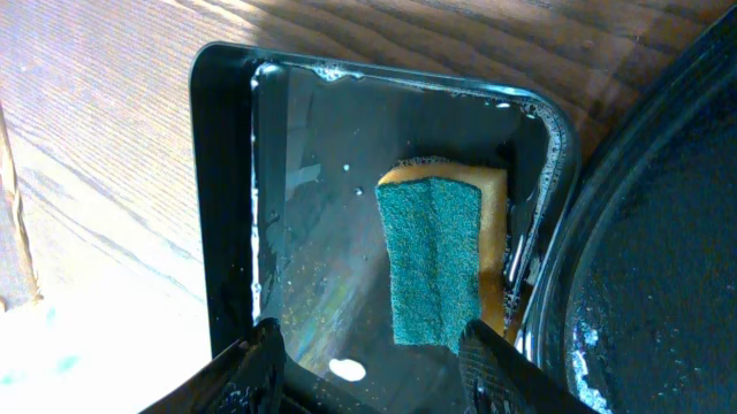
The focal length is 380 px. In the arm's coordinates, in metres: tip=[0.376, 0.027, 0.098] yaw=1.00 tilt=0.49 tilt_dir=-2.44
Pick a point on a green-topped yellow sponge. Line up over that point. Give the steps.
Green-topped yellow sponge: pixel (433, 265)
Spot straight below the gripper: (450, 238)
Error right in the picture ≈ -0.007 m
Error up in the picture ≈ -0.015 m
Picture right, in the arm's axes = (cos(yaw), sin(yaw)) = (cos(1.00), sin(1.00)) = (0.540, 0.841)
Picture up, in the arm's axes = (-sin(yaw), cos(yaw)) = (-0.841, 0.540)
Move = error right × picture right + error up × picture up = -0.007 × (0.540, 0.841) + (-0.015) × (-0.841, 0.540) = (0.009, -0.014) m
New position = tip + move = (0.376, 0.027) + (0.009, -0.014) = (0.385, 0.013) m
Length of the move = √(0.009² + (-0.014)²) = 0.017 m
Lined up to begin with (within 0.02 m)? 0.017 < 0.02, so yes
